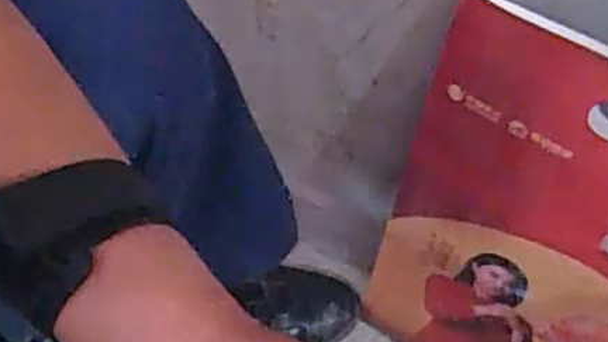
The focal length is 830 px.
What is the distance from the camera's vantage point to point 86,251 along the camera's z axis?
10.45 inches

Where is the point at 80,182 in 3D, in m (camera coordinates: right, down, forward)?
(-0.075, 0.004, 0.277)

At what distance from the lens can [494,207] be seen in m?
0.569

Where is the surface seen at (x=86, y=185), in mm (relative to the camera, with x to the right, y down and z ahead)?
(-73, 5, 277)

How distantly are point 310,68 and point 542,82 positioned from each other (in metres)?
0.169

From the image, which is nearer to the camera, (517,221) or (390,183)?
(517,221)

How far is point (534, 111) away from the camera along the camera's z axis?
488 mm

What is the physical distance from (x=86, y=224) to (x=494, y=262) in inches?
15.86

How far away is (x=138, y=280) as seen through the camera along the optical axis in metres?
0.262

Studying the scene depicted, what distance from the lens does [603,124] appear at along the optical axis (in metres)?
0.468

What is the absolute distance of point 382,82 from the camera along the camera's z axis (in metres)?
0.563

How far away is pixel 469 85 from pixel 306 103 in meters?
0.143

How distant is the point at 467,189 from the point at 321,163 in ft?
0.490

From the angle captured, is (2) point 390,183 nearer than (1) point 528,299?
No

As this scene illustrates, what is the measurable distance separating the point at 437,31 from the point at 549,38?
0.081m

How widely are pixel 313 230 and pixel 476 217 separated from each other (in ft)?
0.706

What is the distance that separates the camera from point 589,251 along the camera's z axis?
54.4 cm

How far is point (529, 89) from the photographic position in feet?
1.572

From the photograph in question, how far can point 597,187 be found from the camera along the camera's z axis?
50.3 cm

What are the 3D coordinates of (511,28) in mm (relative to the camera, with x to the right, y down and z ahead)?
(116, -79, 459)
